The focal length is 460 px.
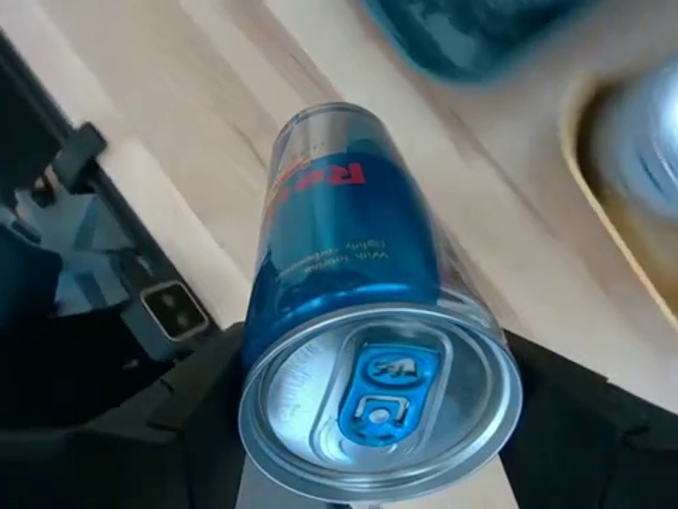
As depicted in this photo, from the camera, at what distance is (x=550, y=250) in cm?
27.8

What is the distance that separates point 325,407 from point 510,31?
0.848 ft

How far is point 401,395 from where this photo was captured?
8.0cm

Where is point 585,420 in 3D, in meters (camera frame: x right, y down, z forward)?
(0.035, 0.023, 0.065)

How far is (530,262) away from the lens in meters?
0.28

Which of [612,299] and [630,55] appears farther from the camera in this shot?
[612,299]

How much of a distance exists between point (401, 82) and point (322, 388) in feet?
0.83

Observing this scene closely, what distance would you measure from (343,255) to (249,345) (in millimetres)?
22

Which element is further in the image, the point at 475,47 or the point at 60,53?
the point at 60,53

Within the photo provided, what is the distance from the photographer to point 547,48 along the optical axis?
0.863 feet

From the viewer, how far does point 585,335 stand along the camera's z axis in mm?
279

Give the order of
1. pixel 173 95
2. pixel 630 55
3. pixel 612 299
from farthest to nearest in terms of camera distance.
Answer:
pixel 173 95, pixel 612 299, pixel 630 55

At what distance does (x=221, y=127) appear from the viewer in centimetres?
33.2

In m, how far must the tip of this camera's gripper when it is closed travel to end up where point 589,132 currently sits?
0.15

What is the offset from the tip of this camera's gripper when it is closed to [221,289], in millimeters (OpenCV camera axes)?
(-99, 8, 243)

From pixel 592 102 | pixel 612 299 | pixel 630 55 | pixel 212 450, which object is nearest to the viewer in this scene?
pixel 212 450

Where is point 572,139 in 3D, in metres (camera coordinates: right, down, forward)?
(0.099, -0.049, 0.197)

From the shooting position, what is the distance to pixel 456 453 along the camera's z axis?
0.284ft

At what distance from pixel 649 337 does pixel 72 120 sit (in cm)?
44.4

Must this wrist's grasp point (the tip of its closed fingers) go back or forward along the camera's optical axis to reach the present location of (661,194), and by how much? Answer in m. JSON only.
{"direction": "forward", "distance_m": 0.049}

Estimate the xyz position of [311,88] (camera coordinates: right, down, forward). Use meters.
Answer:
(-0.019, -0.111, 0.308)

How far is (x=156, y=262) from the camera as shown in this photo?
0.37 meters

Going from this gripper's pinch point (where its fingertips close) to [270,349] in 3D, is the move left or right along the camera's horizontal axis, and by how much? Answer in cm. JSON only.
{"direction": "left", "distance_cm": 1.8}

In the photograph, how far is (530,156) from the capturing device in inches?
10.78

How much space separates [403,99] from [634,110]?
0.15 metres

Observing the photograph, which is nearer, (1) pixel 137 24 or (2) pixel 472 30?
(2) pixel 472 30

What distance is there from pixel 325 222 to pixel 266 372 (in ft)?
0.10
